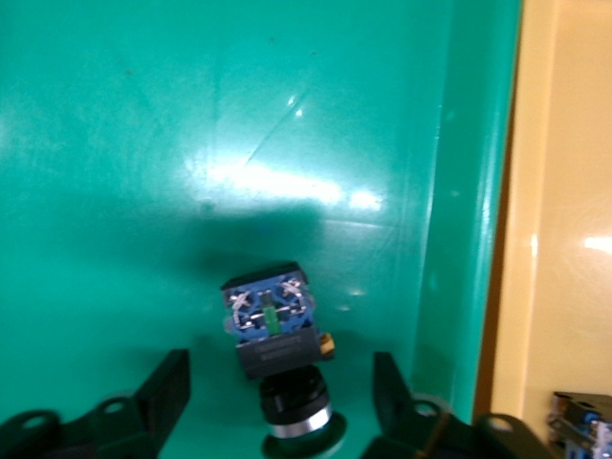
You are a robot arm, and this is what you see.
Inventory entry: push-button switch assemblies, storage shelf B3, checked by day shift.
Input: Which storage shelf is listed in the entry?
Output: The entry lists shelf B3.
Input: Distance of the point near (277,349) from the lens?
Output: about 0.148m
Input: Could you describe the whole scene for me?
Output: A green bin fills most of the view, with a small blue and black component that has a silver ring lying in it between two black gripper fingers. To the right is a yellowish-orange bin with part of another blue and black component at its lower edge. Bright light reflects off the shiny surfaces.
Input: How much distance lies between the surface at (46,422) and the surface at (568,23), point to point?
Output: about 0.268m
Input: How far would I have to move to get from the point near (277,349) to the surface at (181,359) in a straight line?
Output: about 0.038m
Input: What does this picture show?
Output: It shows a black gripper positioned around a small blue and black part in a green bin, next to a yellowish-orange bin.
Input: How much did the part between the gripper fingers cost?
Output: The photo can't tell me that.
